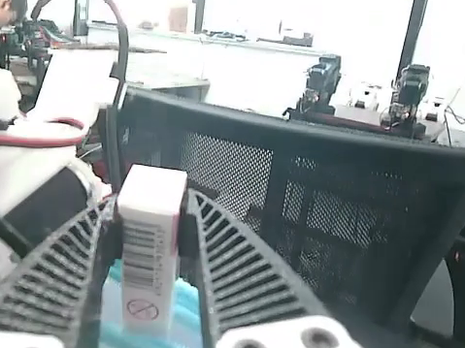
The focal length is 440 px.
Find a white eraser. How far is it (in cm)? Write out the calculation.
Pixel: (150, 195)
Opposite edges: (123, 247), (177, 253)
Apparent size = √((177 − 123)² + (253 − 247)²) = 54 px
True size ≈ 1.6 cm
Depth = focal length × true size ÷ apparent size = 440 × 1.6 ÷ 54 = 13.0 cm
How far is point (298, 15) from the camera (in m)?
2.30
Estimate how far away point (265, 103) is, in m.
2.39
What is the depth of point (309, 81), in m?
1.24
